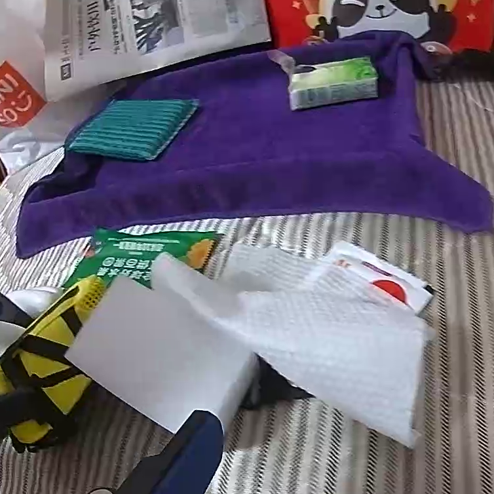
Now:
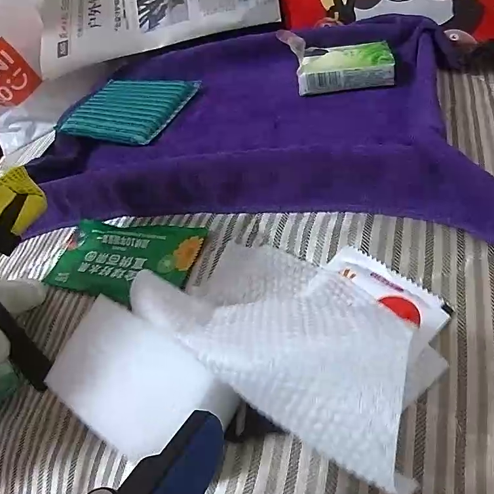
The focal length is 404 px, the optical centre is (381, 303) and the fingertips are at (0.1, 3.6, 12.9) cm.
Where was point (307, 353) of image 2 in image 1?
[314, 332]
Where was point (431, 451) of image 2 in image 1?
[420, 411]
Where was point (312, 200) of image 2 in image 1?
[308, 203]
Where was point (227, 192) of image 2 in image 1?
[231, 199]
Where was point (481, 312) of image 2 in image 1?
[459, 291]
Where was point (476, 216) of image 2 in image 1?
[453, 210]
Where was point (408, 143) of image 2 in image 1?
[391, 150]
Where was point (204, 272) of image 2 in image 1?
[215, 269]
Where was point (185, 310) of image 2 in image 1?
[206, 297]
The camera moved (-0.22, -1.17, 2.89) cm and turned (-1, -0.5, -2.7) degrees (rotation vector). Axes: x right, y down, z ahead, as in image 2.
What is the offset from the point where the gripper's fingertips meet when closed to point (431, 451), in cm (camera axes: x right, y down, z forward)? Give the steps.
Match in image 1: (420, 411)
Lens distortion: too large to triangulate
Depth: about 14.5 cm
Right of the camera: about 1.9 cm
Down from the camera: about 5.6 cm
From the fingertips = (right, down, depth) - fingertips = (1.9, 5.6, 14.5) - (0.1, 3.6, 12.9) = (1.8, 2.0, 1.6) cm
Would closing now pinch that exact spot? no
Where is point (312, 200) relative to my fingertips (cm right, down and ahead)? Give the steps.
Match in image 1: (308, 203)
Lens distortion: small
Corrected for the turn = (308, 203) rotated by (1, 0.5, 2.7) degrees = (316, 192)
Parallax in y = 192 - 200 = -8 px, too small to triangulate
Depth: about 21.0 cm
Right of the camera: about -3.7 cm
Down from the camera: about -5.6 cm
From the fingertips = (right, down, depth) - fingertips = (-3.7, -5.6, 21.0) - (0.1, 3.6, 12.9) = (-3.8, -9.2, 8.1) cm
Would closing now pinch that exact spot? no
